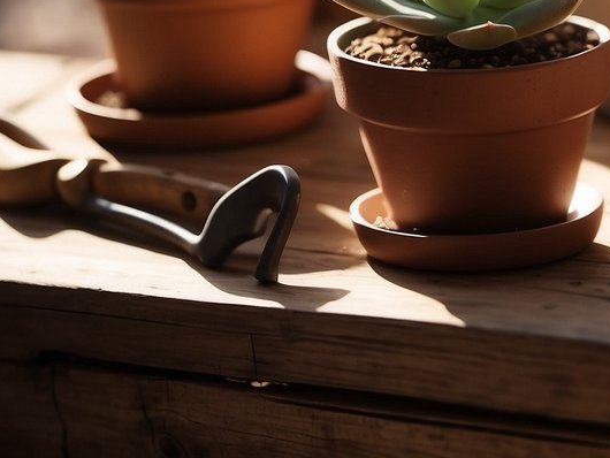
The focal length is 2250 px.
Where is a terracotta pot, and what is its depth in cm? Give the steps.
Pixel: (474, 134)
Endpoints: (340, 105), (582, 142)
Apparent span = sqrt((582 - 340)^2 + (142 - 105)^2) = 245 px
Real span ≈ 10.6 cm
Distance from the camera = focal length * real span / apparent span = 2250 * 10.6 / 245 = 97.3 cm
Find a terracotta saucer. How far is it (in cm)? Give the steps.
Pixel: (196, 126)
Endpoints: (82, 117), (321, 106)
Apparent span = sqrt((321 - 82)^2 + (117 - 106)^2) = 239 px
Real span ≈ 12.5 cm
Distance from the camera = focal length * real span / apparent span = 2250 * 12.5 / 239 = 117.7 cm
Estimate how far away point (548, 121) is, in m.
0.964
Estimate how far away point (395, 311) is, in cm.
92.8
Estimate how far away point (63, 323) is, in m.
0.978
